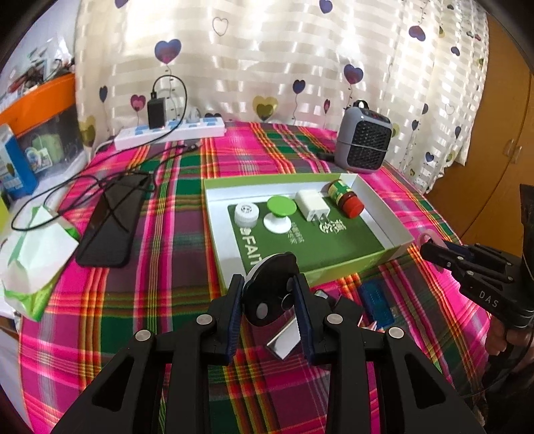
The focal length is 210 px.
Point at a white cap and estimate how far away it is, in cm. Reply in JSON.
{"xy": [246, 214], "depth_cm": 22.4}
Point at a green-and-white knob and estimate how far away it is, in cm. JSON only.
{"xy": [280, 209], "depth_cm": 22.1}
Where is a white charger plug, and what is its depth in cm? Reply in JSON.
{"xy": [312, 204], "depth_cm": 25.1}
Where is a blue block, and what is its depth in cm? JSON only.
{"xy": [377, 300], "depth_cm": 17.6}
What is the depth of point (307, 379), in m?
0.131
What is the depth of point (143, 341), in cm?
5.7
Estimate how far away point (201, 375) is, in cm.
4.8
